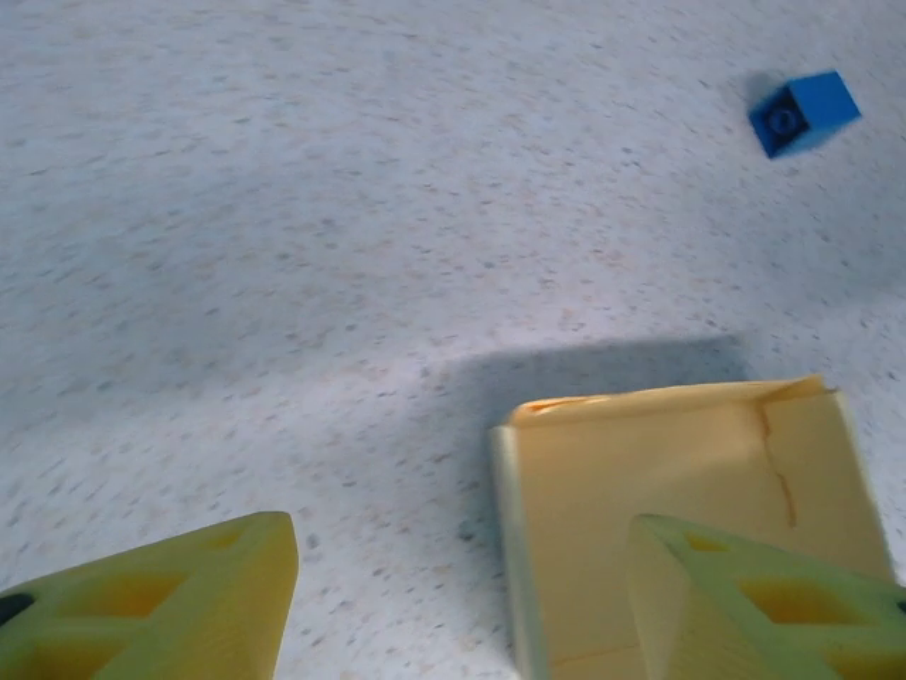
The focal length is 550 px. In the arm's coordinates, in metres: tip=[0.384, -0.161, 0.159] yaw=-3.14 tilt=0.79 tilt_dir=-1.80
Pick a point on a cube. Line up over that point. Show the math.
Cube: at (804, 114)
Spot straight below the gripper: (381, 519)
Offset right in the picture ~ 0.216 m
Offset up in the picture ~ 0.212 m
Picture right, in the arm's axes = (cos(yaw), sin(yaw)) = (cos(-3.14), sin(-3.14)) = (-1.000, -0.002)
Picture up, in the arm's axes = (-sin(yaw), cos(yaw)) = (0.002, -1.000)
Move = offset right * picture right + offset up * picture up = 0.216 * (-1.000, -0.002) + 0.212 * (0.002, -1.000) = (-0.216, -0.212) m
New position = tip + move = (0.384, -0.161) + (-0.216, -0.212) = (0.168, -0.373) m
Length of the move = sqrt((-0.216)**2 + (-0.212)**2) = 0.303 m
Lined up before moving (within 0.02 m)? 0.303 >= 0.02, so no
